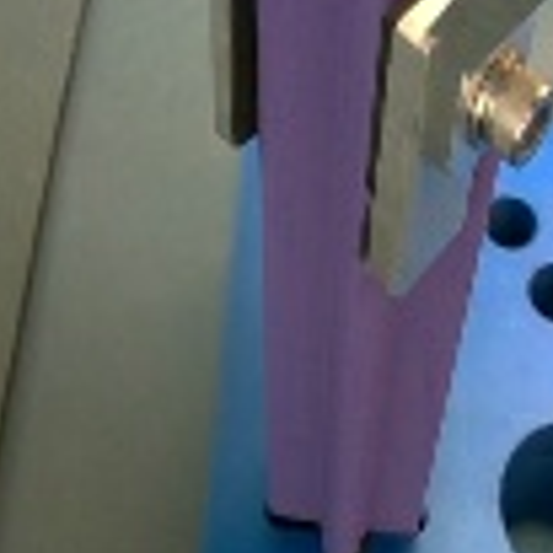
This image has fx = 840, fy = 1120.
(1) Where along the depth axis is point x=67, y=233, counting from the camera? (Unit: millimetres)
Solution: 368
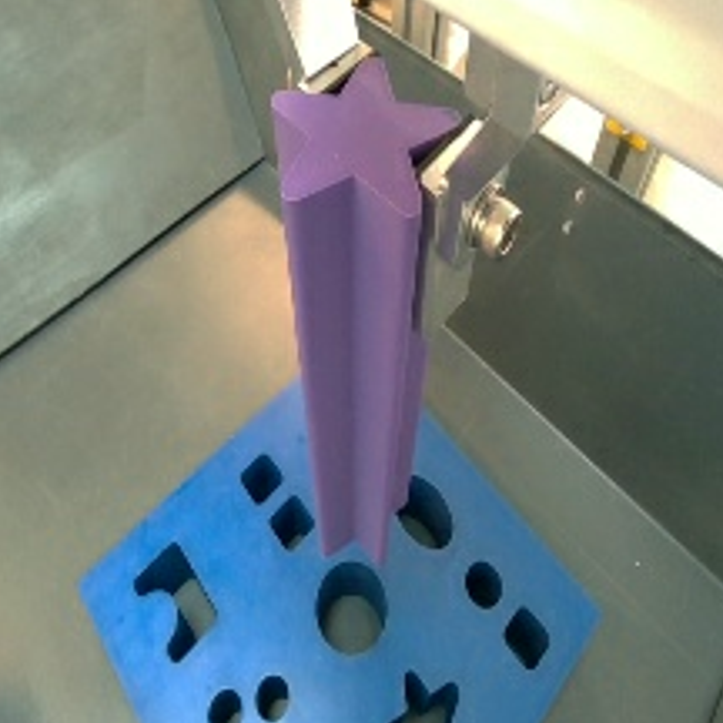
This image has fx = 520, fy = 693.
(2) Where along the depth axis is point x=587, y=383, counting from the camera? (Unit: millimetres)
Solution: 402
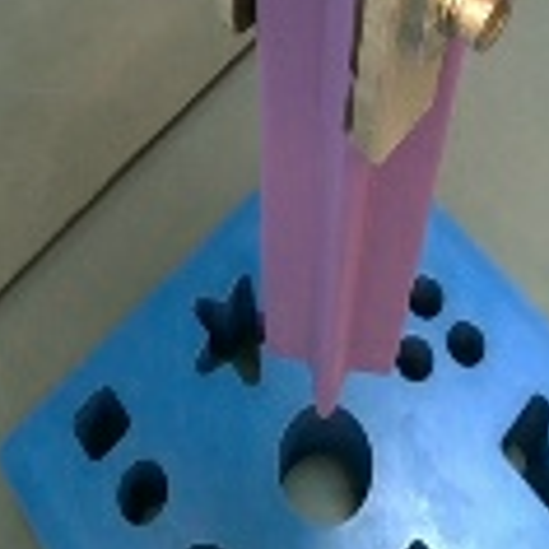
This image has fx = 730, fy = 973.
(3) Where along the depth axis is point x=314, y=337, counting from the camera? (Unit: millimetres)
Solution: 223
